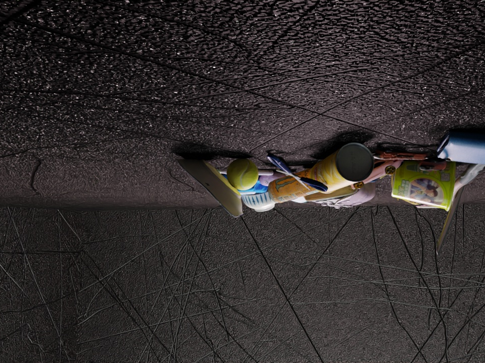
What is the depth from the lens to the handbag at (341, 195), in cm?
118.1
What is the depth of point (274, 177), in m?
1.165
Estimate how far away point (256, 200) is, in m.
1.298
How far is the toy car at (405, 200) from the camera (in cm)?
112.1
